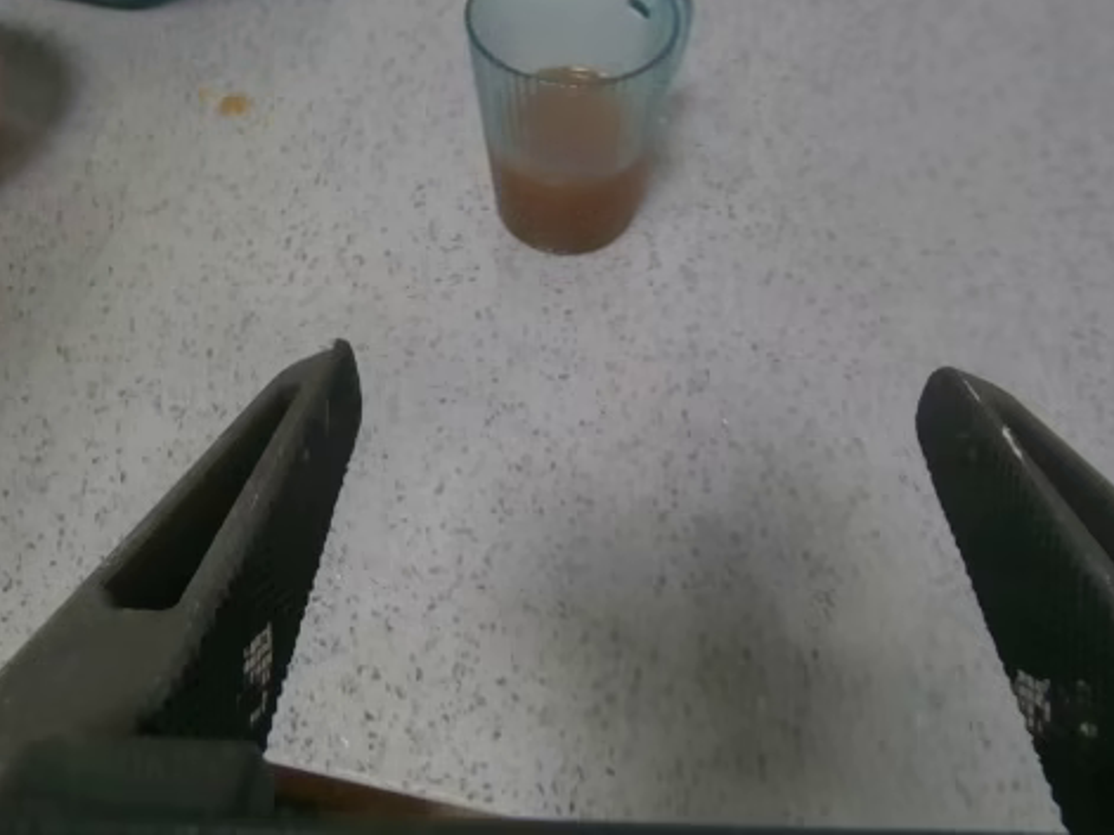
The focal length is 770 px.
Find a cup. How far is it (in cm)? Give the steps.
Position in the image: (575, 114)
Opposite edges: (481, 118), (661, 118)
Size in the image = 661 - 481 = 180 px
True size ≈ 7.5 cm
Depth = focal length × true size / size in the image = 770 × 7.5 / 180 = 32.1 cm
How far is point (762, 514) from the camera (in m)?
0.322
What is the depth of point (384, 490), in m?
0.322
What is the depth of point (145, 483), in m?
0.319
